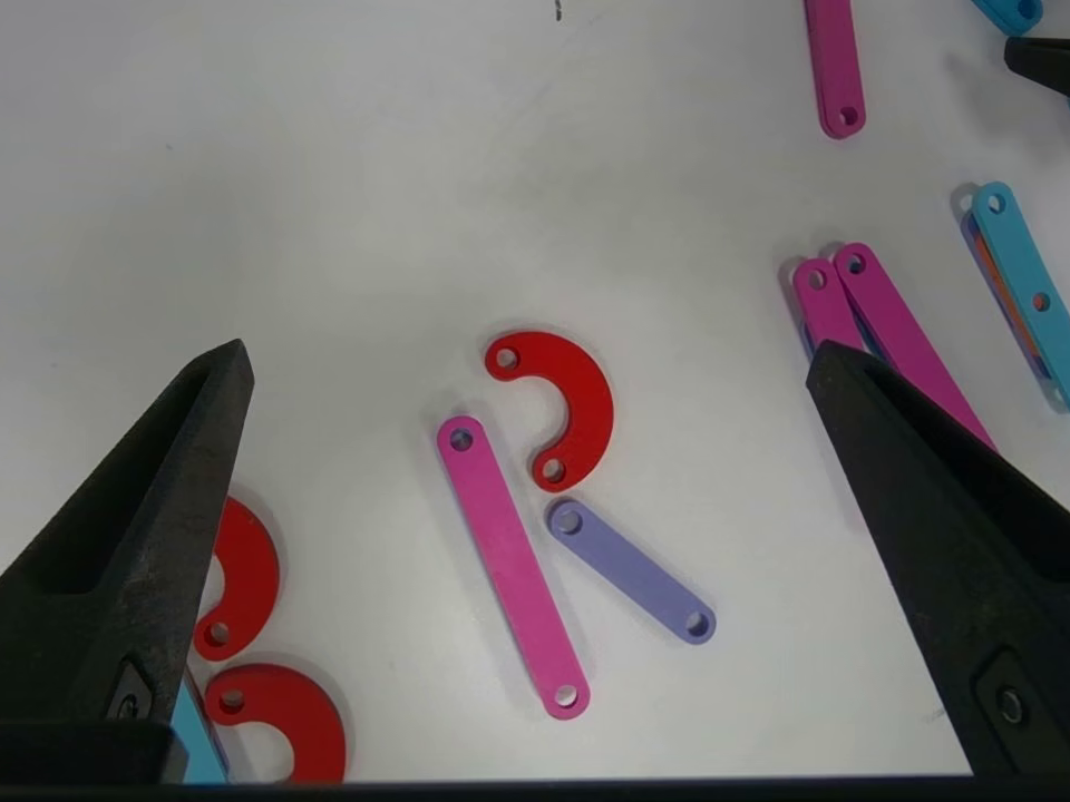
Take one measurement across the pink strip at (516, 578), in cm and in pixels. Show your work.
Real size ≈ 13.1 cm
Edges: (451, 418), (573, 716)
Size in pixels = sqrt((573 - 451)^2 + (716 - 418)^2) = 322 px
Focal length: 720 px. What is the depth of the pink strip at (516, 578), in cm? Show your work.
Depth = focal length * real size / size in pixels = 720 * 13.1 / 322 = 29.3 cm
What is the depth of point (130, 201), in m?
0.292
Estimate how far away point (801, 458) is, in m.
0.321
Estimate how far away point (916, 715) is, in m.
0.323
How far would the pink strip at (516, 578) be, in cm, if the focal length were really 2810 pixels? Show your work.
Depth = focal length * real size / size in pixels = 2810 * 13.1 / 322 = 114.3 cm
